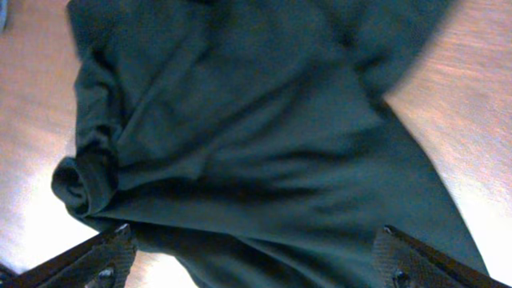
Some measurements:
How far off are the gripper fingertips from the black garment at column 250, row 155? -> 19.0 cm
